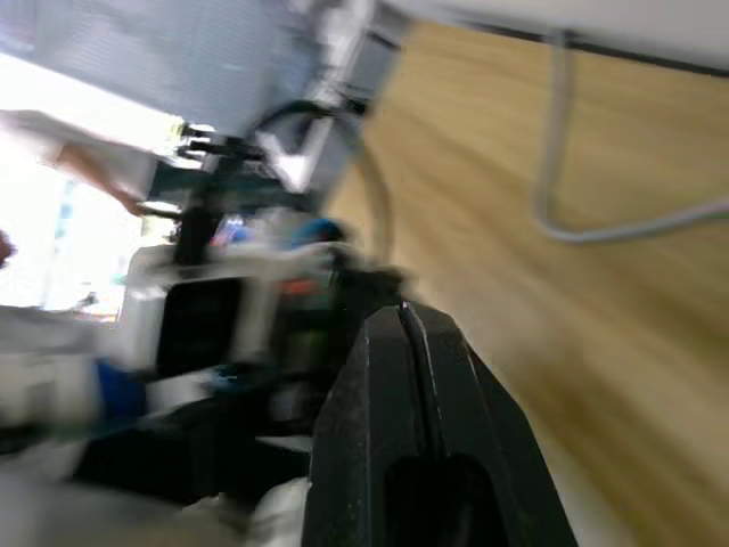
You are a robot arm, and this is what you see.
Between the point at [507, 285] and the point at [215, 241], the lens is nearest to the point at [215, 241].
In this image, the depth of the point at [63, 437] is roughly 27.1 cm.
The z-distance from the camera to the point at [580, 317] is 28.4 cm.
The camera is separated from the point at [338, 386] by 7.5 cm.
